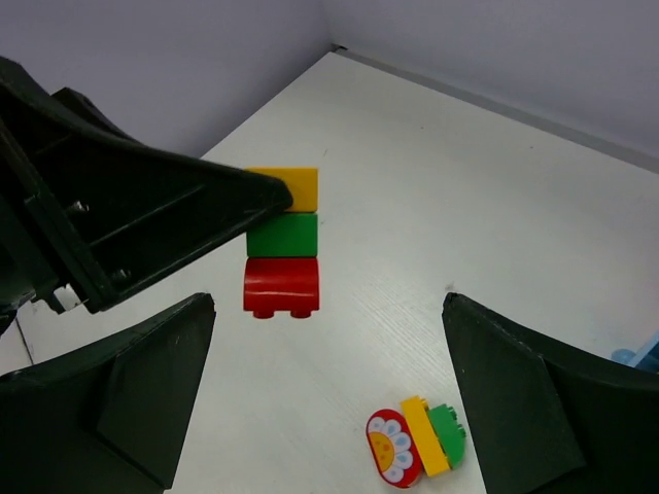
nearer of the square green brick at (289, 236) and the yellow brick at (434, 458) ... square green brick
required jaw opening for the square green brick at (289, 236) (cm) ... 2
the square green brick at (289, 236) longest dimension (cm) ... 3
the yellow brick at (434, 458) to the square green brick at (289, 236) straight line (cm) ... 26
